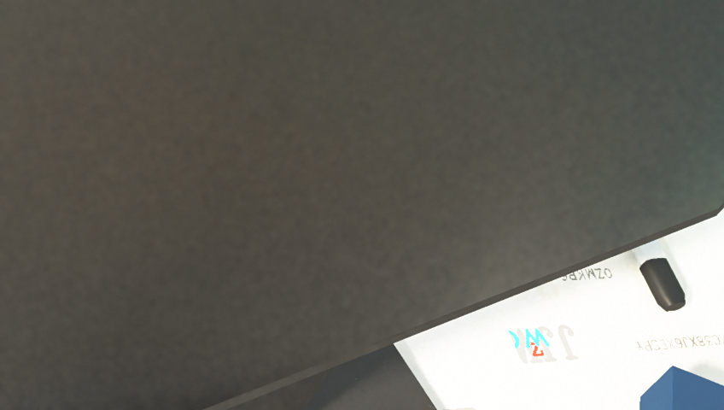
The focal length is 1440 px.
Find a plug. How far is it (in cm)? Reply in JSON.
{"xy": [660, 276], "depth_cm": 85.2}
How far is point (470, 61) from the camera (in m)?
0.44
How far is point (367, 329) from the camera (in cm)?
59.9
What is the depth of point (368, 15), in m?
0.38
